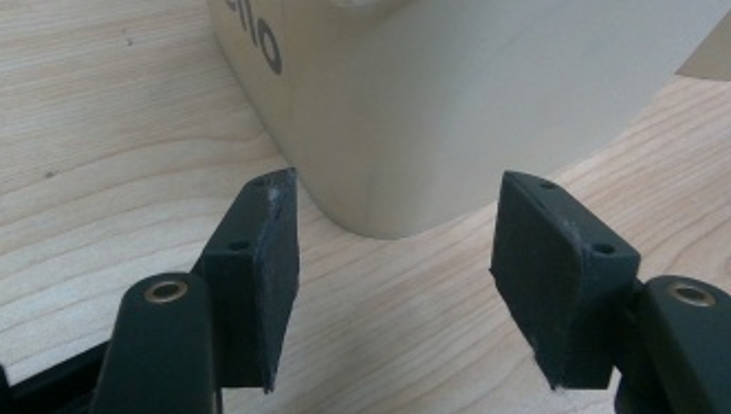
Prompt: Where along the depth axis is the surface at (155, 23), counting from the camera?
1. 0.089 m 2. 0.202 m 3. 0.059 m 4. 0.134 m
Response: 2

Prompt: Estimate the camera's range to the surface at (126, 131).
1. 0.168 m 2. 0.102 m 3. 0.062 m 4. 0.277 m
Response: 1

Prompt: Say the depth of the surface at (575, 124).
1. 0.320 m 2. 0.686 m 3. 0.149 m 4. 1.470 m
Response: 3

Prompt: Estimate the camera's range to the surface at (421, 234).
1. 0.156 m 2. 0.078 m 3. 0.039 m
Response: 1

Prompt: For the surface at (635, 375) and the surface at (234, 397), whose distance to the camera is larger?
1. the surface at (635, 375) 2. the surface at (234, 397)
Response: 2

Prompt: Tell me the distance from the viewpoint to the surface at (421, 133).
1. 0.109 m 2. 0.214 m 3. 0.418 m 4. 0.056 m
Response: 1

